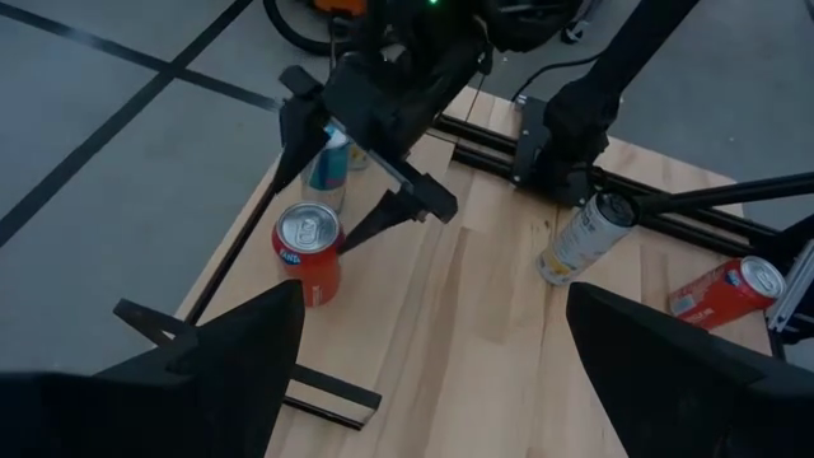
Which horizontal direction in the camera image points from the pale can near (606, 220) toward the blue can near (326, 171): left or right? left
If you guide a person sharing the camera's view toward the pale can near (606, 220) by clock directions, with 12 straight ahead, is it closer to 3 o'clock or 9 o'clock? 3 o'clock
